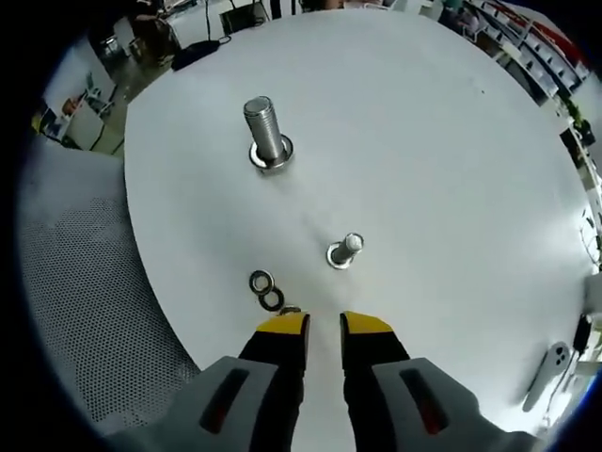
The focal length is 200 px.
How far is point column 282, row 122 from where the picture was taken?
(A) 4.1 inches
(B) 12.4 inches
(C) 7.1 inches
(C) 7.1 inches
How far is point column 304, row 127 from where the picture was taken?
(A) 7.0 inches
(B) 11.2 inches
(A) 7.0 inches
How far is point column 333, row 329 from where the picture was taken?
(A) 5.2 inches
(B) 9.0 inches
(A) 5.2 inches
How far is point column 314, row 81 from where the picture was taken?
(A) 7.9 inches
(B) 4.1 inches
(A) 7.9 inches
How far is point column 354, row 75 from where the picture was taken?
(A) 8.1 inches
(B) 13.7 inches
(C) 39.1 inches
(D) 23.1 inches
(A) 8.1 inches
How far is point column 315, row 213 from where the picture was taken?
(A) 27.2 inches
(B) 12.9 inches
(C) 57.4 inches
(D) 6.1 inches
(D) 6.1 inches
